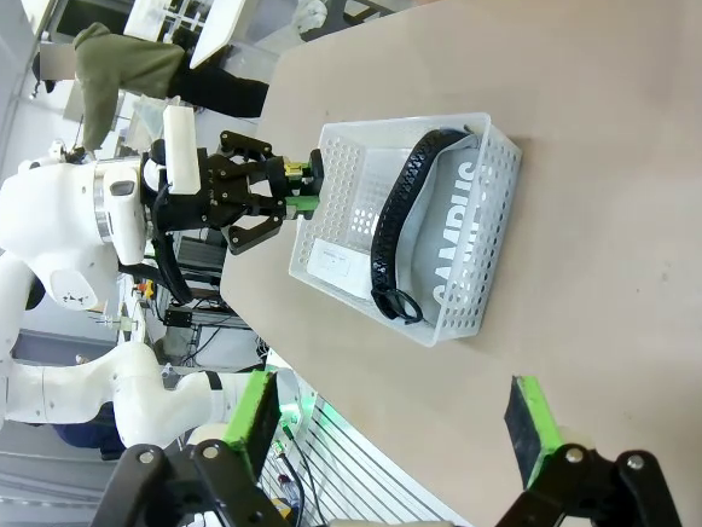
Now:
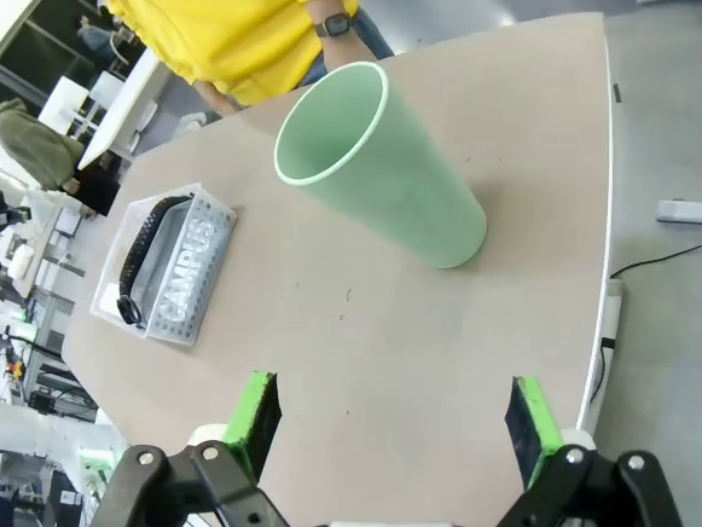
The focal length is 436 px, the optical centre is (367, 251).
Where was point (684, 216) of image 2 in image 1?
out of view
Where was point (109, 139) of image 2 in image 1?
[226, 35]
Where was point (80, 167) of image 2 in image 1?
[192, 67]
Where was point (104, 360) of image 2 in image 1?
[300, 318]
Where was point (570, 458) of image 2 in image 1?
on the gripper
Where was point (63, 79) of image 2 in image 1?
out of view
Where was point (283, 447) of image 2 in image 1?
hidden
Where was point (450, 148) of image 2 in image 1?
out of view
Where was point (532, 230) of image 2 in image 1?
out of view
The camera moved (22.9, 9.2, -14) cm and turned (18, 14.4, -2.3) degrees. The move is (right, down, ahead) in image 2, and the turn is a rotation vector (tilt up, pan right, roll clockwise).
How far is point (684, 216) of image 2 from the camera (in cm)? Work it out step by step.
Match in image 1: out of view, so can't triangulate
Estimated depth ≈ 84.3 cm
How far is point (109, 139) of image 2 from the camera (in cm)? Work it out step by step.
Match in image 1: (226, 35)
Lens distortion: too large to triangulate
Estimated depth ≈ 159.1 cm
